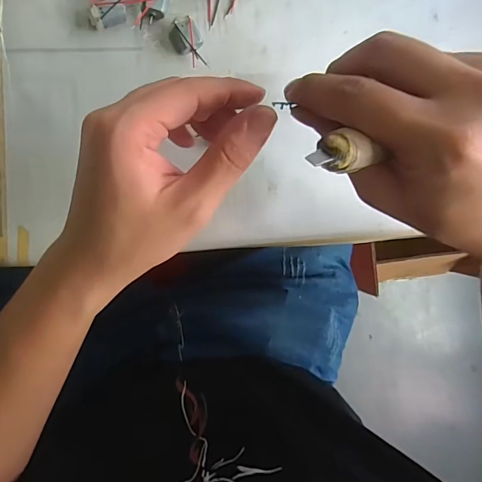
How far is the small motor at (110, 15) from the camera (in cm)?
30.9
